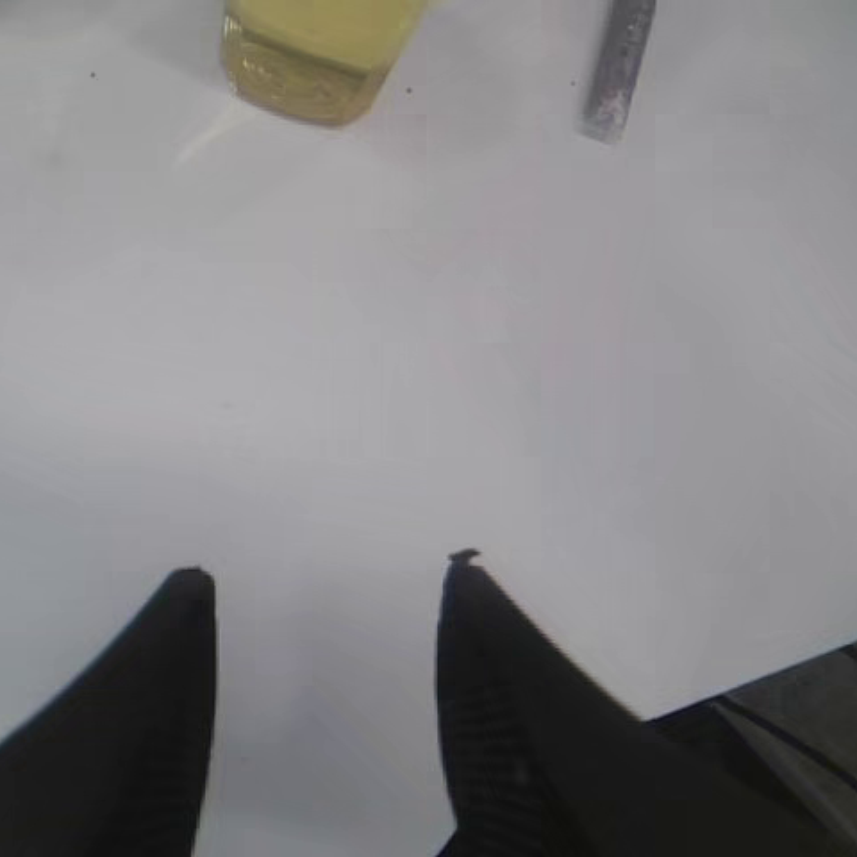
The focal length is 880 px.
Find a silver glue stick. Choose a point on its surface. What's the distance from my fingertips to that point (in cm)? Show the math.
Where the fingertips would meet: pixel (329, 631), depth: about 12.0 cm
Silver glue stick: pixel (615, 70), depth: about 34.0 cm
Ahead = object depth - fingertip depth = 34.0 - 12.0 = 22.0 cm
Right of the fingertips: about 11.4 cm
Down from the fingertips: about -15.8 cm
Distance = sqrt(ahead^2 + right^2 + down^2) = sqrt(22.0^2 + 11.4^2 + (-15.8)^2) = 29.4 cm
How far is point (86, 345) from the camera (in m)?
0.31
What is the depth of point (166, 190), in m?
0.32
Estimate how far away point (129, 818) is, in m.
0.07
